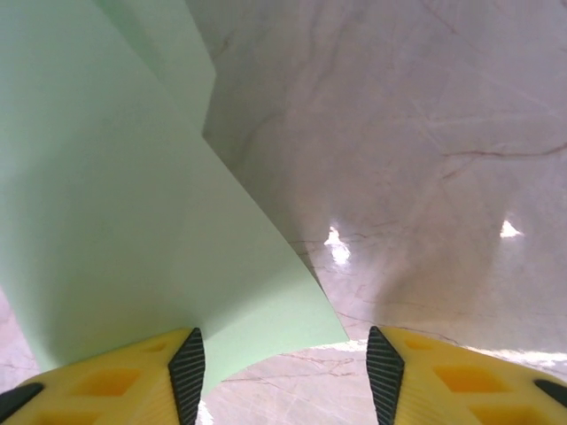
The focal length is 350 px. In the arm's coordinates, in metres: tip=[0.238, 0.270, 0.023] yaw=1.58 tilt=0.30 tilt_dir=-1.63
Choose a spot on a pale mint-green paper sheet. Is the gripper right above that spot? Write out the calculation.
Pale mint-green paper sheet: pixel (133, 238)
Spot straight below the gripper: (295, 316)
Error right in the image ≈ -0.039 m
Error up in the image ≈ 0.028 m
Image right, in the arm's axes = (cos(yaw), sin(yaw)) = (cos(1.58), sin(1.58)) = (-0.009, 1.000)
Image up, in the arm's axes = (-sin(yaw), cos(yaw)) = (-1.000, -0.009)
Move = error right · image right + error up · image up = -0.039 · (-0.009, 1.000) + 0.028 · (-1.000, -0.009) = (-0.028, -0.039) m
New position = tip + move = (0.238, 0.270) + (-0.028, -0.039) = (0.210, 0.231) m
Length of the move = √((-0.028)² + (-0.039)²) = 0.048 m
Lined up (within 0.02 m)? 0.048 ≥ 0.02, so no
